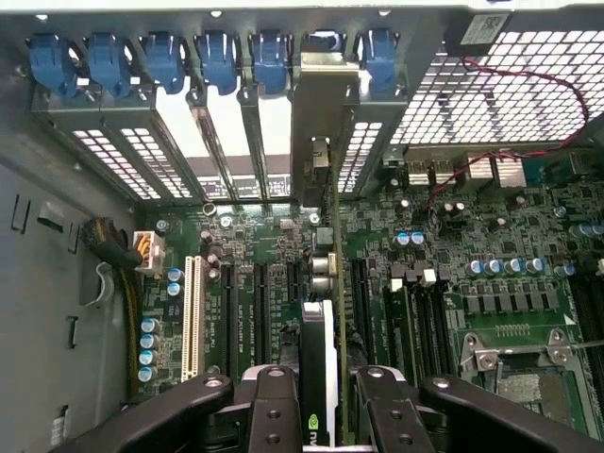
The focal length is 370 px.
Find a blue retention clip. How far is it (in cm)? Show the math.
Position in the image: (218, 57)
Opposite edges: (202, 65), (234, 59)
Apparent size = √((234 − 202)² + (65 − 59)²) = 33 px
Real size ≈ 1.2 cm
Distance = focal length × real size / apparent size = 370 × 1.2 / 33 = 13.5 cm
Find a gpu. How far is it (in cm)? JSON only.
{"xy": [320, 378], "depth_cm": 11.3}
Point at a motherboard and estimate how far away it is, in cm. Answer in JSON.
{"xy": [472, 245], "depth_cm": 24.6}
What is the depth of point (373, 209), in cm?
25.2
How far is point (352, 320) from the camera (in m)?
0.228
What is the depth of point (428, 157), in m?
0.238
